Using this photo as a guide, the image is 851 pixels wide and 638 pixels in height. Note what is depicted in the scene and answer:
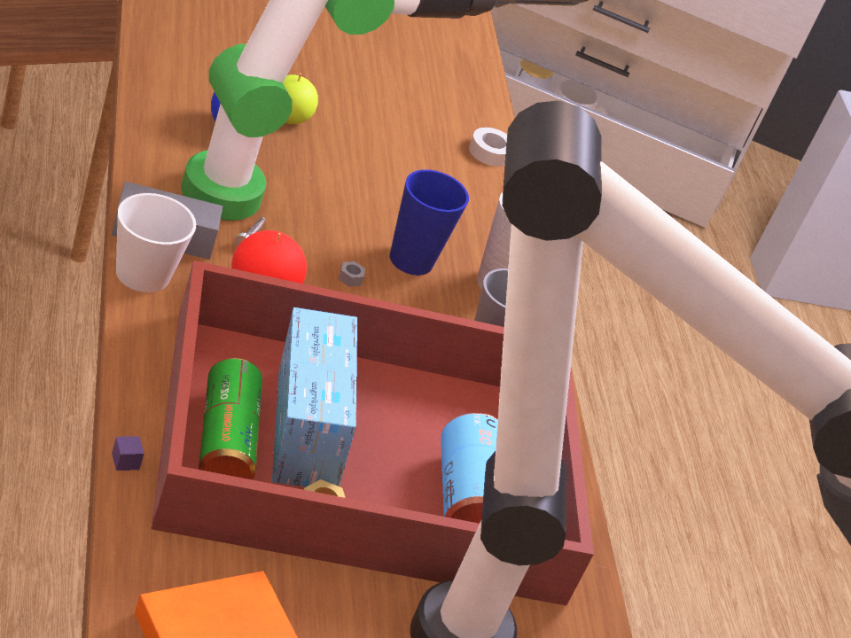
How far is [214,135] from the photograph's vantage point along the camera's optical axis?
198.1cm

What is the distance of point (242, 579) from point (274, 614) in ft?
0.146

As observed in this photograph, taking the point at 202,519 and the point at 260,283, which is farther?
the point at 260,283

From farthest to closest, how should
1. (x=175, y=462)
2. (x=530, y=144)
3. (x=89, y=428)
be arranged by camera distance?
(x=89, y=428)
(x=175, y=462)
(x=530, y=144)

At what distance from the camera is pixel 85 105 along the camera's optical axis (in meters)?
3.514

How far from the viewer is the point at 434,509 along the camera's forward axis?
1.768 meters

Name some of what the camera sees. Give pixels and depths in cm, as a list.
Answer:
- can (231, 419): 170.3 cm
- nut (351, 274): 198.7 cm

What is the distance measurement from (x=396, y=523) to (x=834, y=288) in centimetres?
224.4

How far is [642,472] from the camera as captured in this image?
3.188m

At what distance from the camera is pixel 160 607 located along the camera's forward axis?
1549 mm

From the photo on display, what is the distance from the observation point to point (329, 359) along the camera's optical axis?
5.735 ft

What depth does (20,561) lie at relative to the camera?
2642 mm

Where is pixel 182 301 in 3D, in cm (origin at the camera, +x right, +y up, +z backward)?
(-25.0, 1.8, -186.3)

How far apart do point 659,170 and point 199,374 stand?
2.110 meters

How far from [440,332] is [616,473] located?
1.347m

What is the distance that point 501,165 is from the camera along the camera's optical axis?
2255mm

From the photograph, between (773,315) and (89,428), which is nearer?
(773,315)

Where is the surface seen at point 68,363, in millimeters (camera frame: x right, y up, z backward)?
(-584, -73, -2974)
